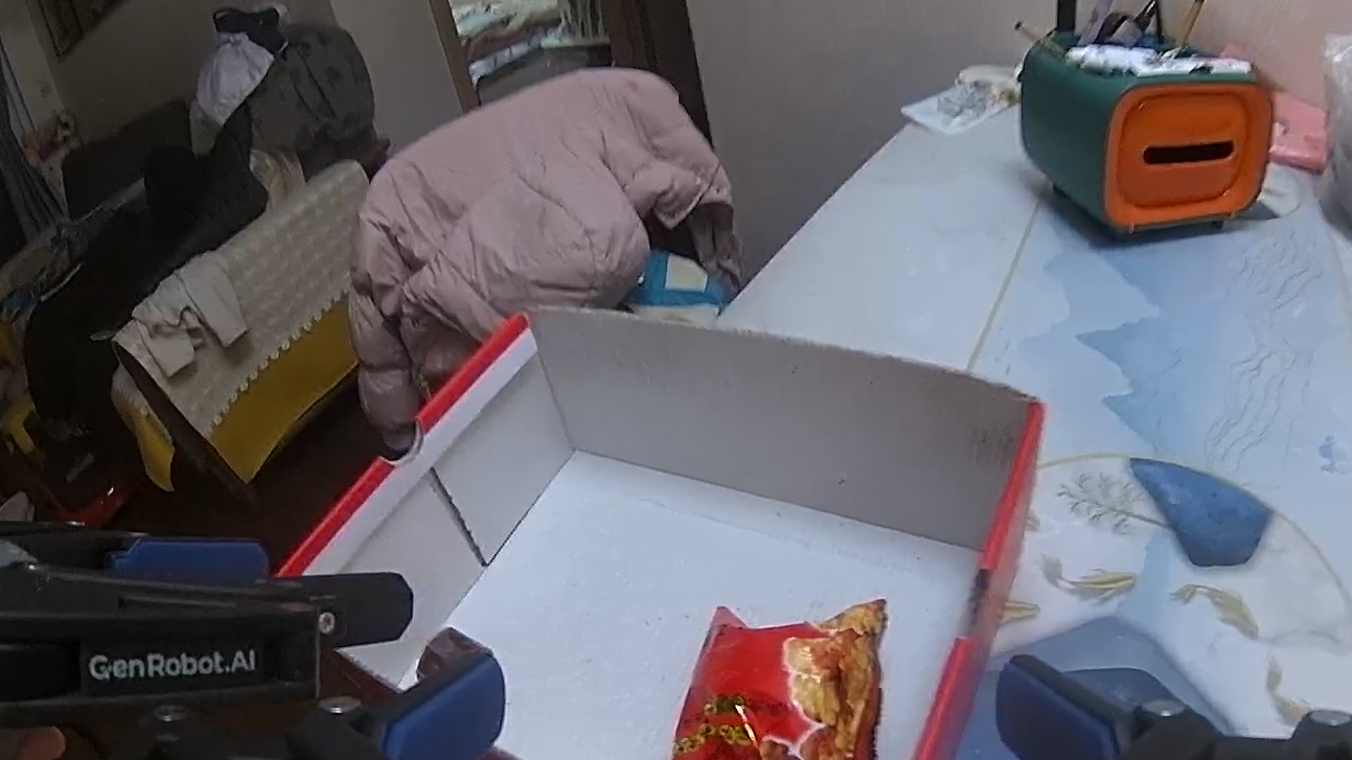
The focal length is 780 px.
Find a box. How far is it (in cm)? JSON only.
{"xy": [611, 478], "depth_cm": 45.6}
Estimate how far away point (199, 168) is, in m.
1.44
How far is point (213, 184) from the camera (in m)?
1.39
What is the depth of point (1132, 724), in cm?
8.9
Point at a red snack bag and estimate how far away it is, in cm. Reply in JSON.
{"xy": [779, 699], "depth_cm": 27.5}
